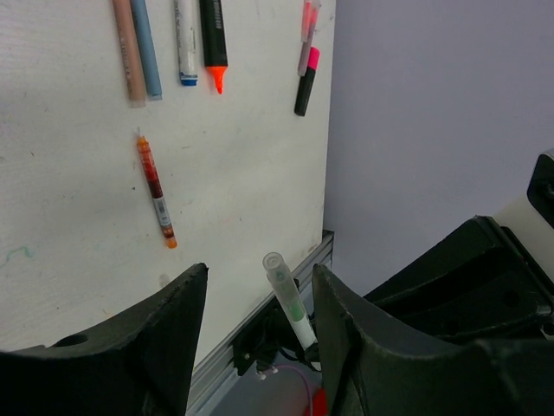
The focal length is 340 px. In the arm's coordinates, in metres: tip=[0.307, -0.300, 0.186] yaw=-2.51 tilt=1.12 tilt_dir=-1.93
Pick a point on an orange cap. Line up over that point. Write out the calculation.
Orange cap: at (216, 71)
Spot straight below the gripper: (42, 203)
Offset right in the image: about 0.180 m
Offset up in the image: about 0.095 m
Image right, in the arm's axes = (cos(yaw), sin(yaw)) = (cos(-2.51), sin(-2.51)) = (-0.807, -0.590)
Image up, in the arm's axes = (-sin(yaw), cos(yaw)) = (0.590, -0.807)
Move = offset right * image right + offset up * image up = 0.180 * (-0.807, -0.590) + 0.095 * (0.590, -0.807) = (-0.089, -0.183) m
Target = tip + move = (0.307, -0.300) + (-0.089, -0.183) = (0.218, -0.483) m
Length of the move = sqrt((-0.089)^2 + (-0.183)^2) = 0.203 m
Lined up before moving (within 0.02 m)? 0.203 >= 0.02, so no
